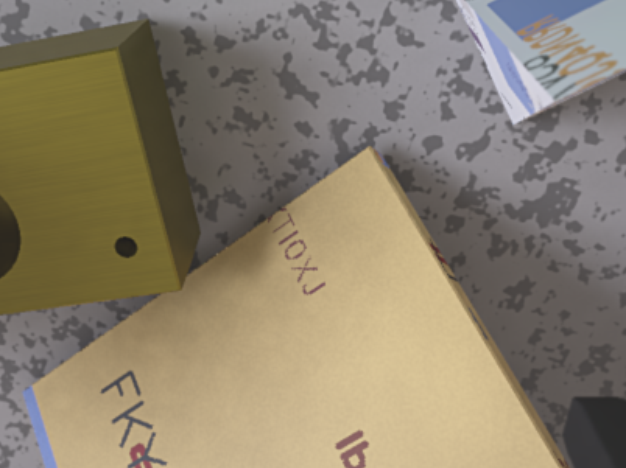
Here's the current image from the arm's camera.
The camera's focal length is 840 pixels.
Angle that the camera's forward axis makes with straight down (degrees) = 25
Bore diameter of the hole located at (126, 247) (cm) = 0.5
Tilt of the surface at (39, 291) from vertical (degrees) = 90
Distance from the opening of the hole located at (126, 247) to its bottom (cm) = 0.8
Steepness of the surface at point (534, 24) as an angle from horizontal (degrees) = 90
